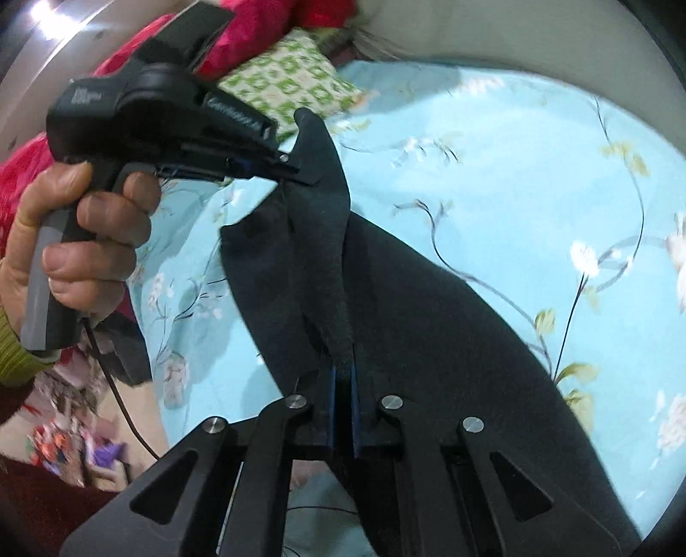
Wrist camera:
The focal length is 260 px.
I wonder if the pants seen at (428, 321) is further away from the camera than the surface at (287, 414).
yes

Say the depth of the surface at (476, 313). (Unit: cm) Just the number.
14.6

Which has more distance from the camera: the surface at (186, 145) or the surface at (510, 250)?
surface at (510, 250)

Camera-to-surface at (533, 318) range? (Unit: cm) Just the number.
13.5

Which is at a greater distance from the camera, the surface at (552, 268) or the surface at (313, 502)?
surface at (552, 268)

